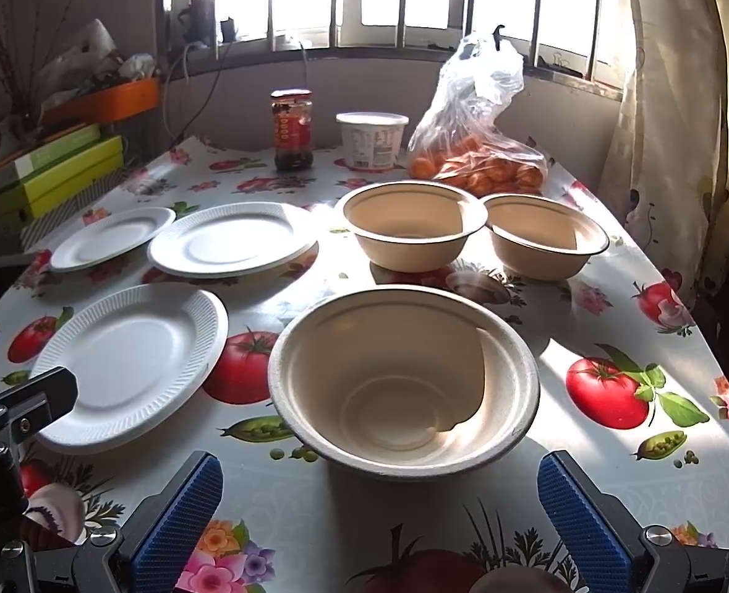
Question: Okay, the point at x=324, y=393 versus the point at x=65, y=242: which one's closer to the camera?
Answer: point at x=324, y=393

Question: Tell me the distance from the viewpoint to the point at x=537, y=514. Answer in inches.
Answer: 6.0

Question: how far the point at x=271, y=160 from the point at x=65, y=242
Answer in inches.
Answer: 16.0

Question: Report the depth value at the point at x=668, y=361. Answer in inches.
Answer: 9.5

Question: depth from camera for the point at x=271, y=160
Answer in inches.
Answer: 26.9

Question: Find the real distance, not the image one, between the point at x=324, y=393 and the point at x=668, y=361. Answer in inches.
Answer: 11.0

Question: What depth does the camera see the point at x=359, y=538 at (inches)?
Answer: 5.8

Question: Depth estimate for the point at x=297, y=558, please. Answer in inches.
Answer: 5.4

